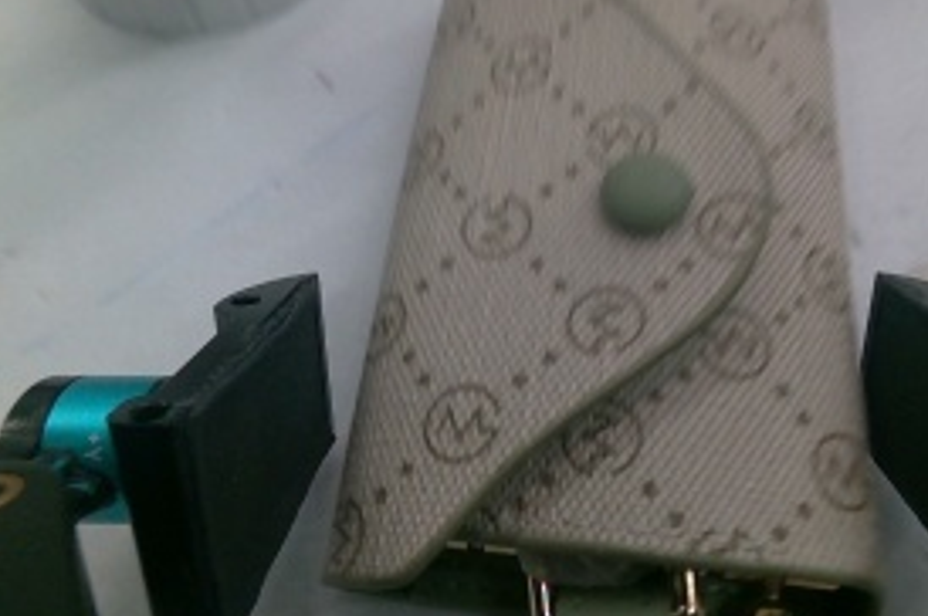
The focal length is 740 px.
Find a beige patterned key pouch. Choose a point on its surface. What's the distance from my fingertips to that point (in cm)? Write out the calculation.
Where the fingertips would meet: at (591, 360), depth ≈ 11.4 cm
Beige patterned key pouch: at (611, 451), depth ≈ 7.7 cm
Ahead = object depth - fingertip depth = 7.7 - 11.4 = -3.7 cm
Right of the fingertips ≈ -0.1 cm
Down from the fingertips ≈ 0.7 cm
Distance = √(ahead² + right² + down²) = √((-3.7)² + (-0.1)² + 0.7²) = 3.8 cm
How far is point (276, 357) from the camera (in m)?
0.077
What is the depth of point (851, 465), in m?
0.080
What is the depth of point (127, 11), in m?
0.136
